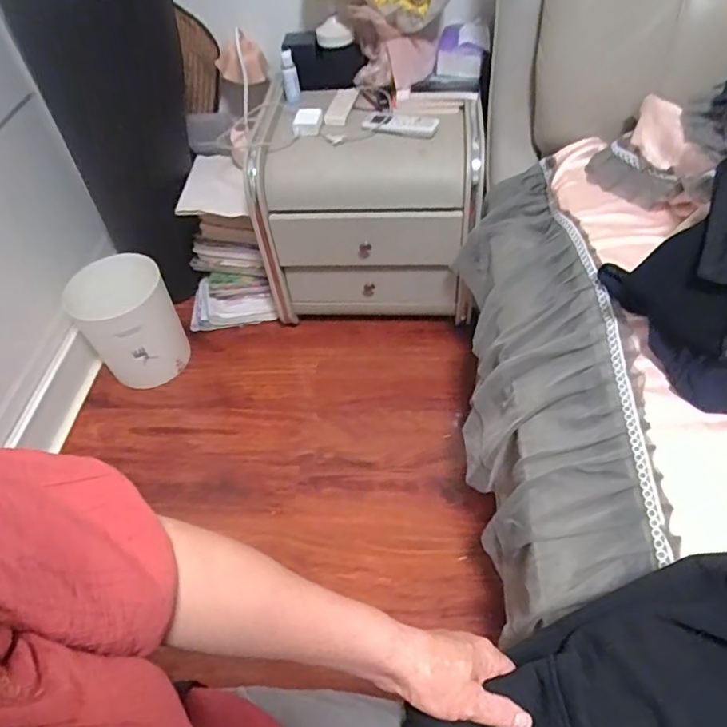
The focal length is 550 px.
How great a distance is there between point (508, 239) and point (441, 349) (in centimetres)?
32.9

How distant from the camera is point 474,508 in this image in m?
1.073

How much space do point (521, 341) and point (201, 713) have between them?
65.6cm

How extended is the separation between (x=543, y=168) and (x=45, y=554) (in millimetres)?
1013

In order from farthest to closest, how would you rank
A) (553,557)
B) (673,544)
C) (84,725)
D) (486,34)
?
1. (486,34)
2. (553,557)
3. (673,544)
4. (84,725)

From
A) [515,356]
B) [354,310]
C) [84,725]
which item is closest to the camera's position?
[84,725]

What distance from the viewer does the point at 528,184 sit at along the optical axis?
103.2cm

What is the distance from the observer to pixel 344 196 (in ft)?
3.626

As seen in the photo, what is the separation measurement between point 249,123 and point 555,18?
643 millimetres

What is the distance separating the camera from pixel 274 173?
110.1cm

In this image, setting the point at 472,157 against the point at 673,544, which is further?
the point at 472,157

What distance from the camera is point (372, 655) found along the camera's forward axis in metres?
0.390

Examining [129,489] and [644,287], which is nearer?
[129,489]

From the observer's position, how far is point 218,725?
38.7 centimetres

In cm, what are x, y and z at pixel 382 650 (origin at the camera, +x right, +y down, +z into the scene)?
(1.3, 20.3, 39.3)

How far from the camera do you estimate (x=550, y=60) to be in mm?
1015

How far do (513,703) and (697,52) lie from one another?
1.030 metres

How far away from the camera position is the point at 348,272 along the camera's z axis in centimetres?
121.7

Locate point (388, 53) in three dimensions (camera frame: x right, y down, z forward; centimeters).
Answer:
(5.3, -65.4, 117.1)

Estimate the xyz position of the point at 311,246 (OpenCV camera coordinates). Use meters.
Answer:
(-0.108, -0.246, 1.167)

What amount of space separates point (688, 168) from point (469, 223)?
0.382 m

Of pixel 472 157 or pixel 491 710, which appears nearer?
pixel 491 710

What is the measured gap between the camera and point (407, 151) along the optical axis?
109.2 centimetres
